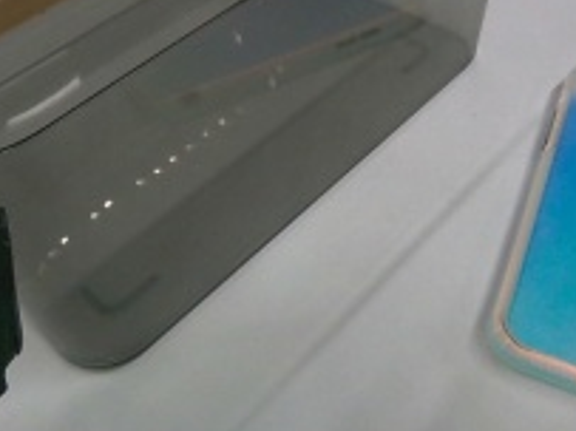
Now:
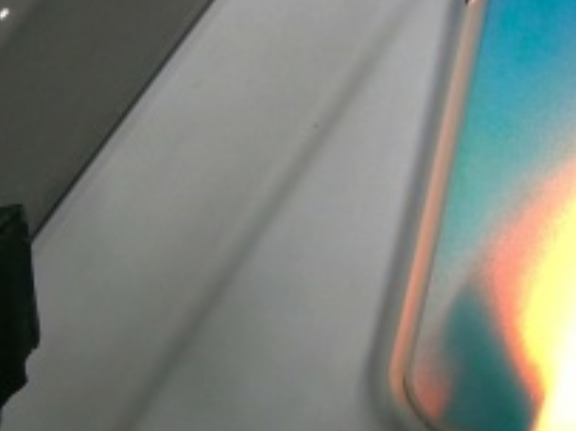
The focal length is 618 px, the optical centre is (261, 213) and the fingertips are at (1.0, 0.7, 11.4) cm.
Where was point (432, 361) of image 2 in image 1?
[520, 316]
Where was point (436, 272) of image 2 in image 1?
[523, 274]
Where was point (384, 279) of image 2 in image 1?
[488, 282]
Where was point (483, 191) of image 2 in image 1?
[552, 242]
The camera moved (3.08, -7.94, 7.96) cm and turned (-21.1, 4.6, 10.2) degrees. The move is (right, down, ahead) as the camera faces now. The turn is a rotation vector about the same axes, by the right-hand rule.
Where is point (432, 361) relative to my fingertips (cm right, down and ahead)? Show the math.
Same point in image 1: (520, 316)
Lens distortion: small
Corrected for the turn = (520, 316) rotated by (21.1, -4.6, -10.2) degrees = (461, 44)
Shift in y = 44 - 361 = -317 px
Pixels from centre = 44 - 213 = -169 px
Depth = (focal length * move down - pixels from centre * move ahead) / shift = (618 * (-7.94) - (-169) * 7.96) / (-317) = (-4906.92 - (-1345.24)) / (-317) = -3561.68 / (-317) = 11.2 cm
Right of the camera = (x - centre x) * depth / focal length = (432 - 261) * 11.2 / 618 = 3.1 cm
Down from the camera = (y - centre y) * depth / focal length = (361 - 213) * 11.2 / 618 = 2.7 cm
Offset = (right, down, depth) - fingertips = (3.1, 2.7, 11.2) - (1.0, 0.7, 11.4) = (2.1, 2.0, -0.2) cm
If I closed now, would that point be between the fingertips? no
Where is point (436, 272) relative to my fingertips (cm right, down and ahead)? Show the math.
Same point in image 1: (523, 274)
Lens distortion: small
Corrected for the turn = (523, 274) rotated by (21.1, -4.6, -10.2) degrees = (463, 0)
Shift in y = 0 - 272 = -272 px
Pixels from centre = 0 - 213 = -213 px
Depth = (focal length * move down - pixels from centre * move ahead) / shift = (618 * (-7.94) - (-213) * 7.96) / (-272) = (-4906.92 - (-1695.48)) / (-272) = -3211.44 / (-272) = 11.8 cm
Right of the camera = (x - centre x) * depth / focal length = (436 - 261) * 11.8 / 618 = 3.3 cm
Down from the camera = (y - centre y) * depth / focal length = (272 - 213) * 11.8 / 618 = 1.1 cm
Offset = (right, down, depth) - fingertips = (3.3, 1.1, 11.8) - (1.0, 0.7, 11.4) = (2.3, 0.4, 0.4) cm
If I closed now, would that point be between the fingertips? maybe
